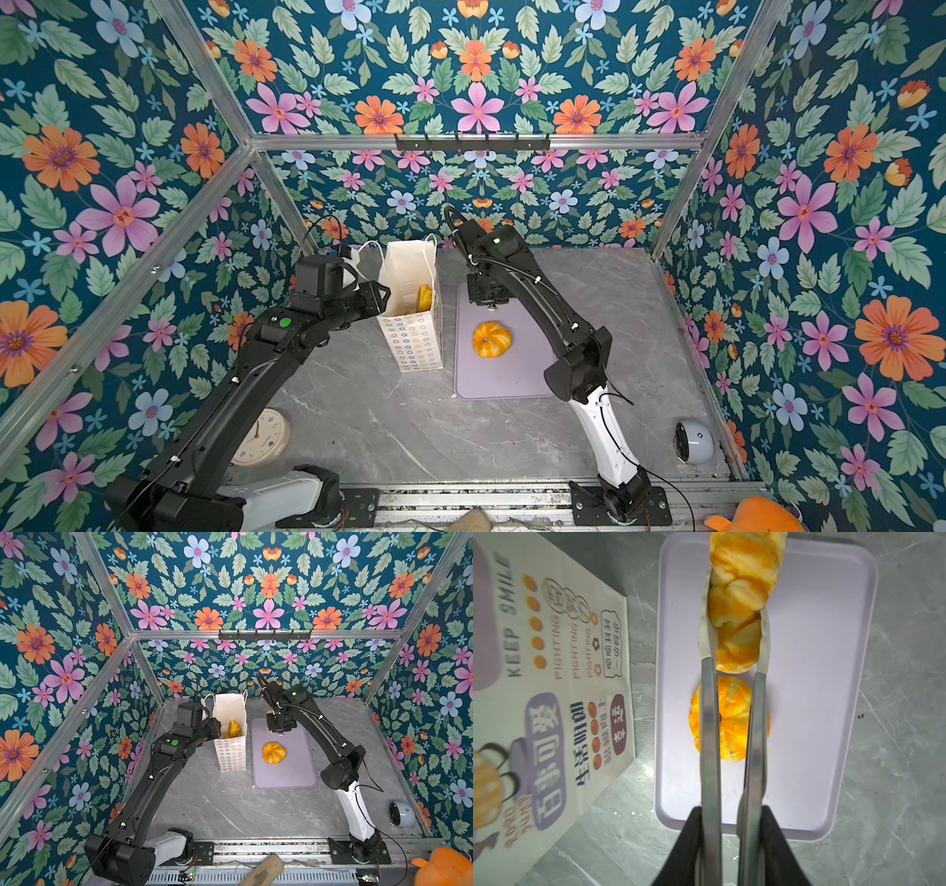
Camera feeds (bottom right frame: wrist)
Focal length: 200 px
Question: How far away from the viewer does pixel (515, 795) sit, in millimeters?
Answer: About 137mm.

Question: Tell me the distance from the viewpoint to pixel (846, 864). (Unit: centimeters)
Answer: About 31cm.

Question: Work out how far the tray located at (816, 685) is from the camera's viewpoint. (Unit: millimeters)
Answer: About 260mm.

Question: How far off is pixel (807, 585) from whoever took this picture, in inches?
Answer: About 9in.

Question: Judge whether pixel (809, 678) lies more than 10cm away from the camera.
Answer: Yes.

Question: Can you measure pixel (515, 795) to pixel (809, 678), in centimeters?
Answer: About 30cm.

